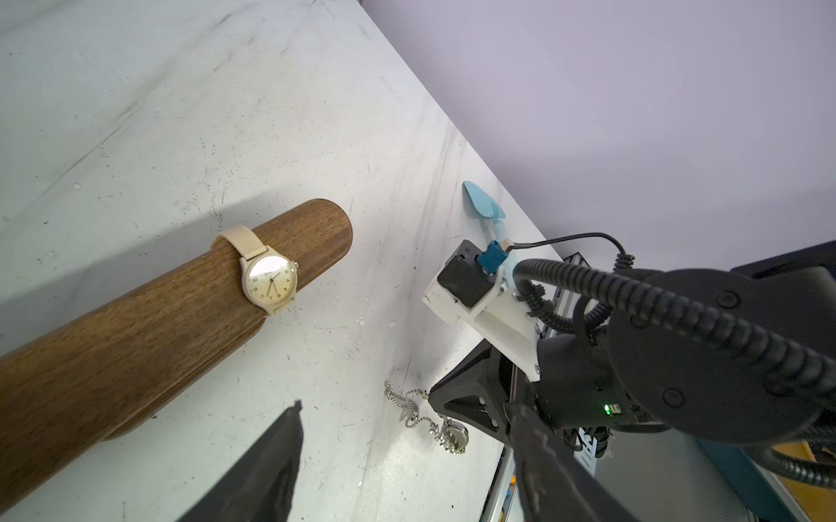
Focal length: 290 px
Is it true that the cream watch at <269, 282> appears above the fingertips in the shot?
Yes.
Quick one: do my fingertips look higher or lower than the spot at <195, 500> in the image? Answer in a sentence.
In the image, the fingertips appear higher than the spot at <195, 500>.
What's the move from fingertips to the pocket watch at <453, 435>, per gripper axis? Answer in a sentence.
To land the fingertips on the pocket watch at <453, 435>, translate the gripper 4.0cm right, 18.4cm down and 11.8cm forward.
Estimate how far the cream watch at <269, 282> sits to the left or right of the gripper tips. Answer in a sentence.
For the fingers to line up with the cream watch at <269, 282>, the hand should shift 8.9cm left.
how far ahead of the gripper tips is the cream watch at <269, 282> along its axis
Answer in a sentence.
Along where the gripper points, the separation between its tips and the cream watch at <269, 282> is 9.5cm.
